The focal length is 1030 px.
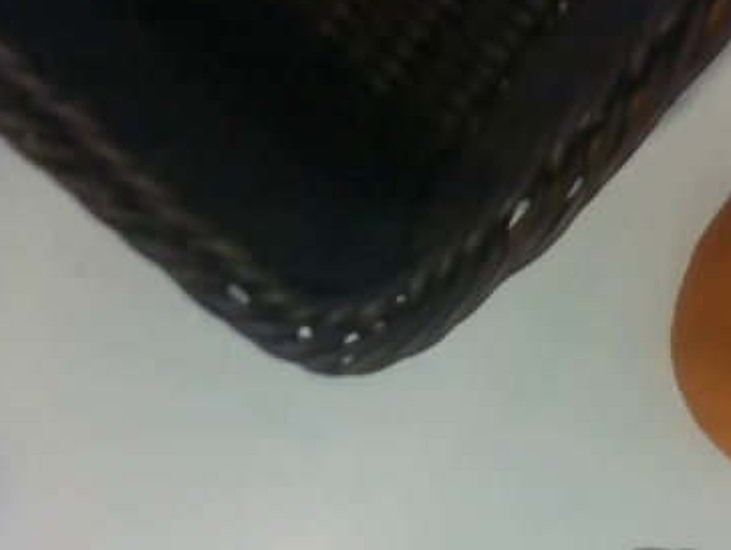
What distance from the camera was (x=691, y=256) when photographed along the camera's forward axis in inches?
10.24

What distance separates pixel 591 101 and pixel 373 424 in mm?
119

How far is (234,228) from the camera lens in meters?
0.200

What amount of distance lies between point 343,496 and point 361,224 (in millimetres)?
82

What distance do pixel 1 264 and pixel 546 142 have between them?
0.155m

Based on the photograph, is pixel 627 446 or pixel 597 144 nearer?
pixel 597 144

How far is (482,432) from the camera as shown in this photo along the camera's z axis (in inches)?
10.73

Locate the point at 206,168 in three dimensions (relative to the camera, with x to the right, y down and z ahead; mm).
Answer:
(-32, -22, 214)

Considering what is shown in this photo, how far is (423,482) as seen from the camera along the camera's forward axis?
0.277m

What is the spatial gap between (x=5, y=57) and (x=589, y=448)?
0.168m

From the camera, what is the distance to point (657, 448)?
0.270 meters

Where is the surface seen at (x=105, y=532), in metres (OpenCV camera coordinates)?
(-0.068, 0.069, 0.281)

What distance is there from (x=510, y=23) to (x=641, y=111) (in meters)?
0.073

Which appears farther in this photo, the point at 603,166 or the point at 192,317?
the point at 192,317

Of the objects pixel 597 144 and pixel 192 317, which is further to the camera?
pixel 192 317

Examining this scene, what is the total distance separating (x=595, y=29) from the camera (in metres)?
0.212

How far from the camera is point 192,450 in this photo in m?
0.276

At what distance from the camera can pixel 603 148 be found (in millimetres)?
189

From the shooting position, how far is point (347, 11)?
259 mm

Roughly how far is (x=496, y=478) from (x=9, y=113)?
0.151 m

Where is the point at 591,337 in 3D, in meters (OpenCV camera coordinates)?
(0.059, 0.016, 0.266)
